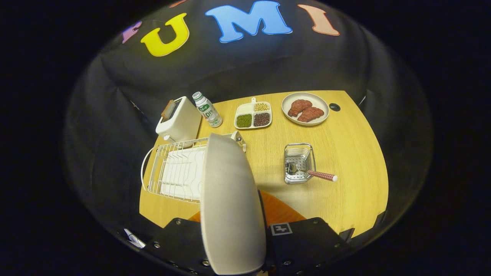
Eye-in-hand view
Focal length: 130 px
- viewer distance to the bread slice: 0.442 metres
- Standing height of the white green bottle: 0.199 metres
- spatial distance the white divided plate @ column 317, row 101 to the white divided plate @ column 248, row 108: 0.324 metres
